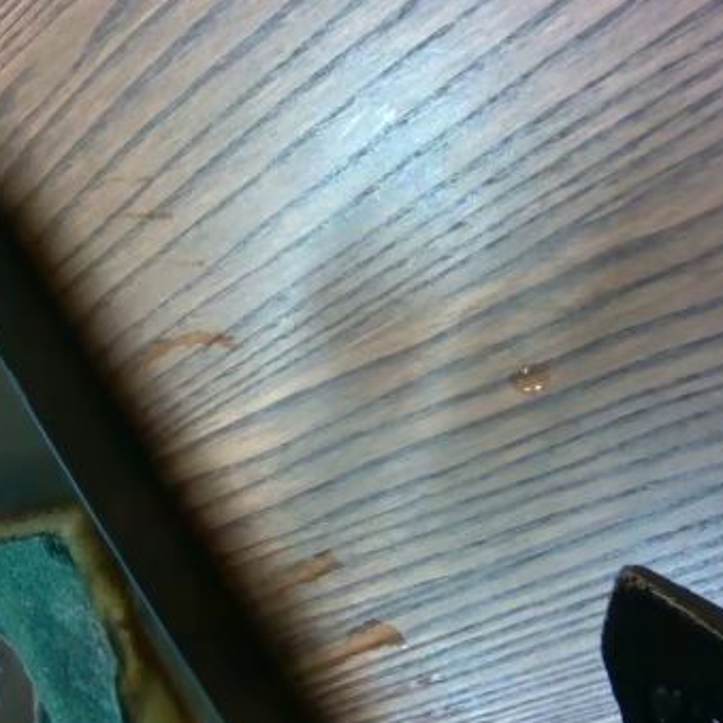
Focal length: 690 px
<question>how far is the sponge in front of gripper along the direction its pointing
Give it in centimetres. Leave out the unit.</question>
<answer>9.3</answer>
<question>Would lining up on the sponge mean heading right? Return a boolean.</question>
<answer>false</answer>
